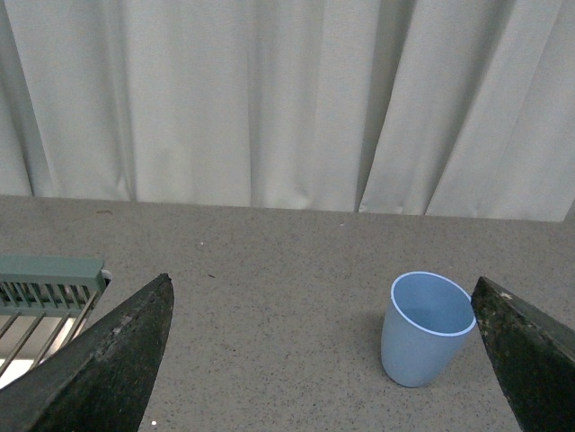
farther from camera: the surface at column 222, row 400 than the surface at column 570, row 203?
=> No.
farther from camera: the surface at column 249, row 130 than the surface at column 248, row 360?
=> Yes.
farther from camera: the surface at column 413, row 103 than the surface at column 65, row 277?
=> Yes.
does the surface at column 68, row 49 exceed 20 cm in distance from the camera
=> Yes.
